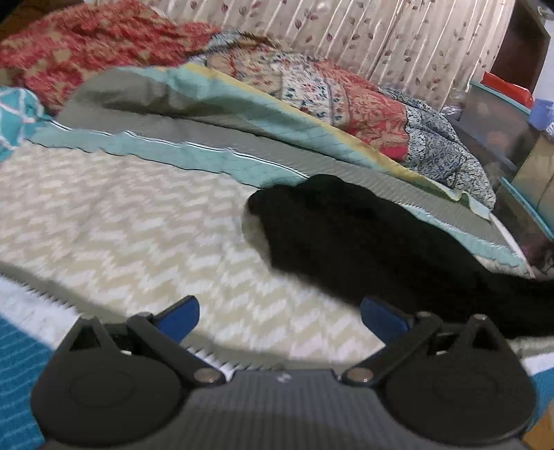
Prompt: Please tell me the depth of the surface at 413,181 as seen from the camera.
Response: about 61.2 cm

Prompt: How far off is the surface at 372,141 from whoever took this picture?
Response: about 63.5 cm

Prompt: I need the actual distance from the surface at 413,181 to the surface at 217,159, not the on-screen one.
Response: about 49.4 cm

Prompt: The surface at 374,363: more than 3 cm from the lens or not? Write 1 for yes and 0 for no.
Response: 1

